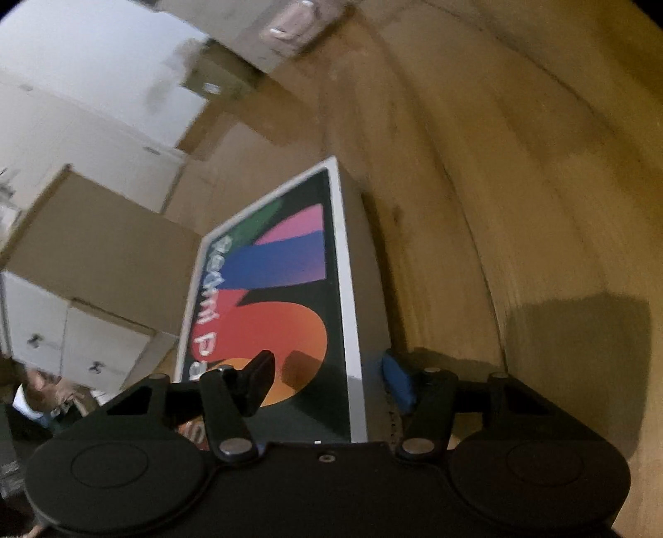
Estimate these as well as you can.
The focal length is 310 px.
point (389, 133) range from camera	278 mm.
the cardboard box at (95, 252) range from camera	438 mm.
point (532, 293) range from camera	135 mm.
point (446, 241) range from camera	188 mm.
